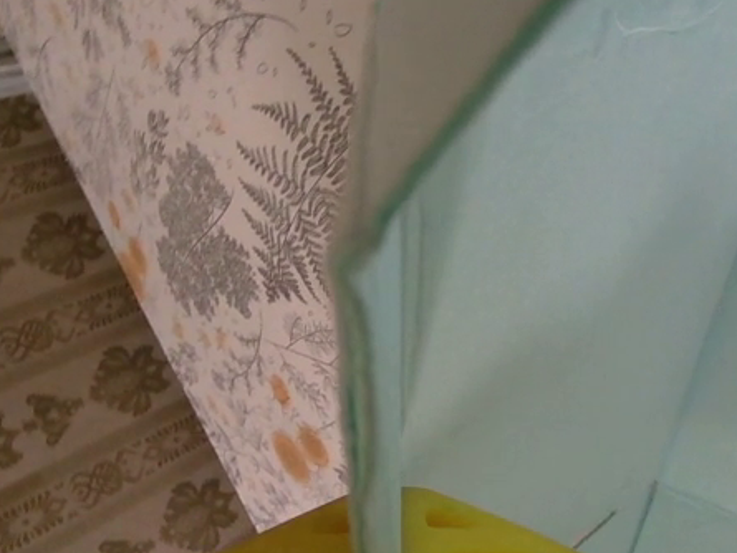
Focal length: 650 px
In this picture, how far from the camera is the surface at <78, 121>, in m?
Looks like 0.493 metres.

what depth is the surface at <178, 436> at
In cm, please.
60.7 centimetres or so.

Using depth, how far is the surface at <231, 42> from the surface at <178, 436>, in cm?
42.2 centimetres

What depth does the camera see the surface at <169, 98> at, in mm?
Depth: 361 millimetres.

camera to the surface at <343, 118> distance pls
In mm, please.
The surface at <343, 118> sits about 250 millimetres away.

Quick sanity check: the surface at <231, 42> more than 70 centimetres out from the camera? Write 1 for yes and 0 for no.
0

